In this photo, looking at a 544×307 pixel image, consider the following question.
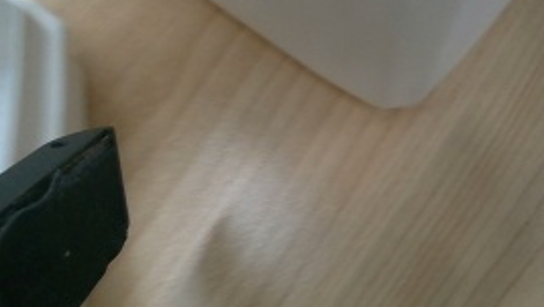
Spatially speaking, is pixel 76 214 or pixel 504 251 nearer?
pixel 76 214

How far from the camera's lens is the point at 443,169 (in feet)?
0.417

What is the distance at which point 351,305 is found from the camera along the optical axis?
12.0cm

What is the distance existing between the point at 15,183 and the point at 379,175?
0.093 metres

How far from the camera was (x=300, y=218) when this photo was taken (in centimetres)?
12.9

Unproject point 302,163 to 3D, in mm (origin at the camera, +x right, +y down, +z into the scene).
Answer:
(10, 3, 134)

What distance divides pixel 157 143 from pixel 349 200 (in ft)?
0.205

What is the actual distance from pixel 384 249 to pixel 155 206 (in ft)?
0.225

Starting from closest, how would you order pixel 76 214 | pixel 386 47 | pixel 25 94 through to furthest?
1. pixel 76 214
2. pixel 386 47
3. pixel 25 94

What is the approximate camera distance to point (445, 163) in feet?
0.418

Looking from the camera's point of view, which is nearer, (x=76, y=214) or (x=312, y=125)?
(x=76, y=214)

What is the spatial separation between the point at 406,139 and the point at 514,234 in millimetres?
41

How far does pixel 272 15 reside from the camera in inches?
4.98

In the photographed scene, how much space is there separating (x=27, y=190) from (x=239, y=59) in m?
0.093

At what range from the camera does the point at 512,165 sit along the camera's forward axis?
12.4 cm

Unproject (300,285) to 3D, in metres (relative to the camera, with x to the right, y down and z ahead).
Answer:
(0.008, 0.037, 0.123)

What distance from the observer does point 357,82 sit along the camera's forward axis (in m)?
0.125

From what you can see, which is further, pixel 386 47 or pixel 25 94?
pixel 25 94

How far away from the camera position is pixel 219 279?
12.7 centimetres

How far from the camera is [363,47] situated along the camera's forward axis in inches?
4.26

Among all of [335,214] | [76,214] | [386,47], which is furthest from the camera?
[335,214]

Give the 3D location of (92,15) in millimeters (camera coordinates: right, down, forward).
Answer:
(-63, -49, 162)

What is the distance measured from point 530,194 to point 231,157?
8.9 cm
